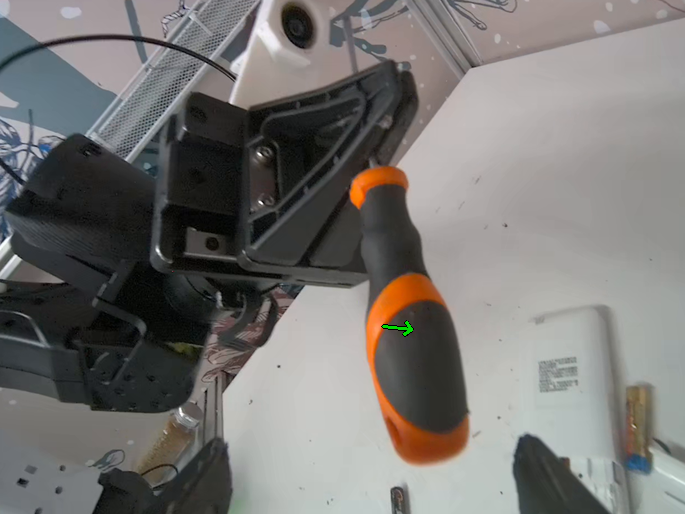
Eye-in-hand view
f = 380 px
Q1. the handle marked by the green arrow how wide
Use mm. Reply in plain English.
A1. To grasp the handle marked by the green arrow, the gripper must open about 22 mm.

